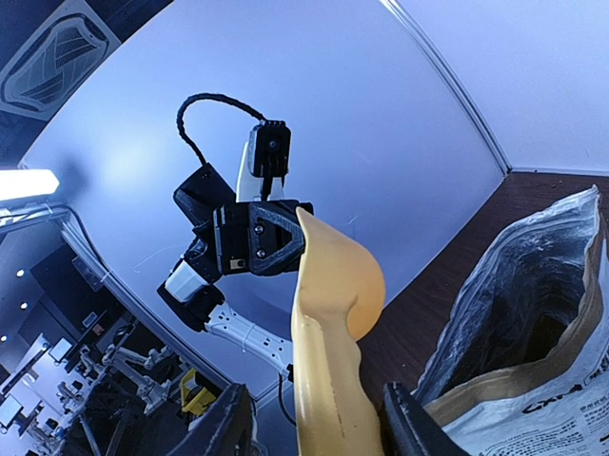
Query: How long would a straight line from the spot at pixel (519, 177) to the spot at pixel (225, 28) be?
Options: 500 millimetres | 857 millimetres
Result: 857 millimetres
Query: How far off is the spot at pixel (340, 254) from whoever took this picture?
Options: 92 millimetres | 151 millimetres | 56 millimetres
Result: 151 millimetres
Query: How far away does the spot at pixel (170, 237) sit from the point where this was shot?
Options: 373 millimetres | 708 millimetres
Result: 708 millimetres
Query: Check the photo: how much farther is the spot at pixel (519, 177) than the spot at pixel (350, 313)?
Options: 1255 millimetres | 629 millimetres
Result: 629 millimetres
